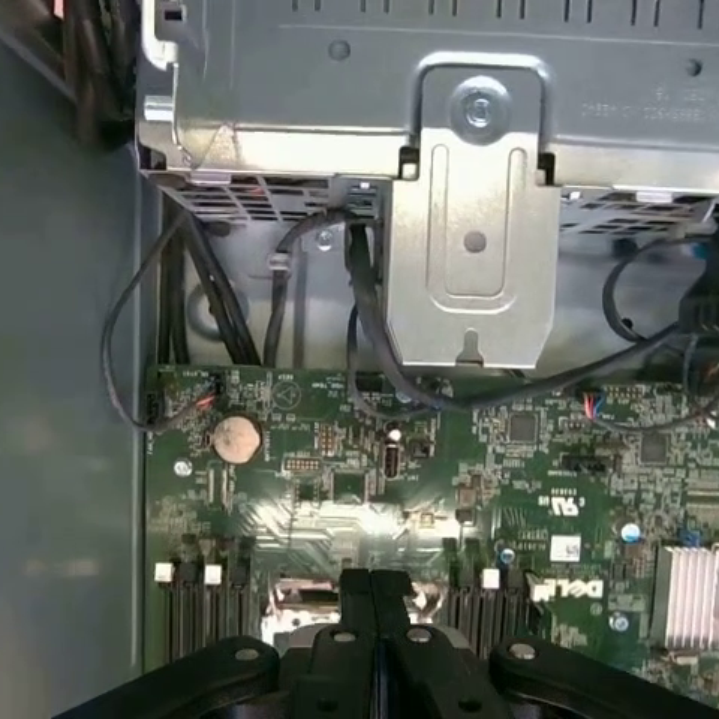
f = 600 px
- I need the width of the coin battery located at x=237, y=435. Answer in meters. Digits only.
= 0.023
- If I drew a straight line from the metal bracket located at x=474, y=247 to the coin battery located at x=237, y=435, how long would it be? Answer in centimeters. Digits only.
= 13.1
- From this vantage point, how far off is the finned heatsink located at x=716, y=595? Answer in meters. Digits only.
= 0.255
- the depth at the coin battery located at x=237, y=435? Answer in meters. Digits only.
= 0.252
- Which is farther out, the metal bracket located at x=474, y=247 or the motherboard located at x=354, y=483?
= motherboard
